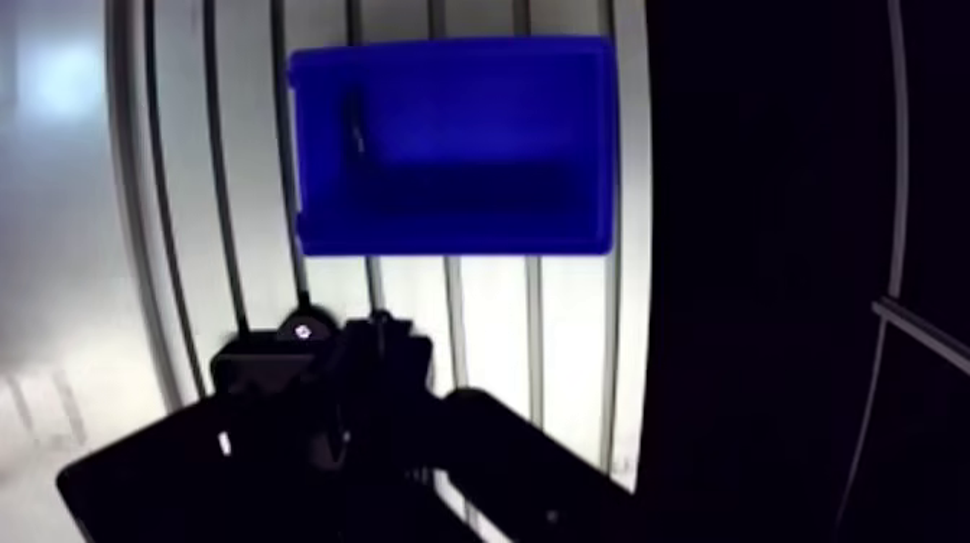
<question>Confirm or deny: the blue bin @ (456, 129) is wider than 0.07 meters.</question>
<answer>Yep</answer>
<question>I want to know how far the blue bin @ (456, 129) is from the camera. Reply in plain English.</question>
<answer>The z-distance from the camera to the blue bin @ (456, 129) is 12.4 inches.</answer>
